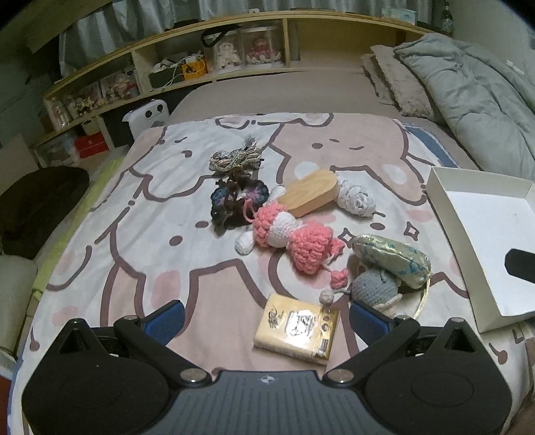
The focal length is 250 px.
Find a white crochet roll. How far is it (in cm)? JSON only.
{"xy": [356, 201], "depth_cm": 33.3}
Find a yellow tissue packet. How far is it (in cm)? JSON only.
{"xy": [296, 330], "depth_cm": 22.1}
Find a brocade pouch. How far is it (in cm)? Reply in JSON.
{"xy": [391, 259], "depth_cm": 22.3}
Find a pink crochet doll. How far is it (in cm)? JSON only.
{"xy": [288, 238], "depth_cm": 29.2}
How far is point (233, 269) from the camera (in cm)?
29.9
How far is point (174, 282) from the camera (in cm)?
28.9
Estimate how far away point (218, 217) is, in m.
0.33
